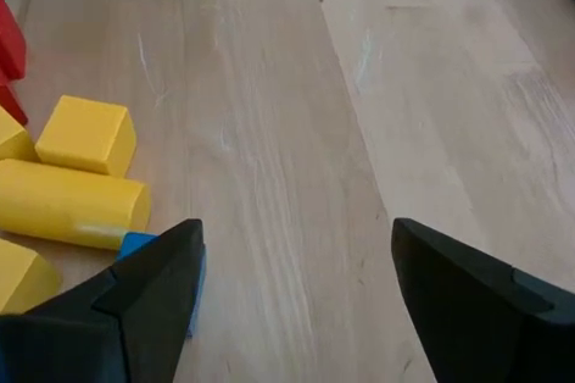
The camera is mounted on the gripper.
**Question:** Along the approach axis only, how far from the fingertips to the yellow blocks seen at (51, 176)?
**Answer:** 5.0 centimeters

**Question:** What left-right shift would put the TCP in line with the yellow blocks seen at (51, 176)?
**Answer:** 9.4 centimeters to the left

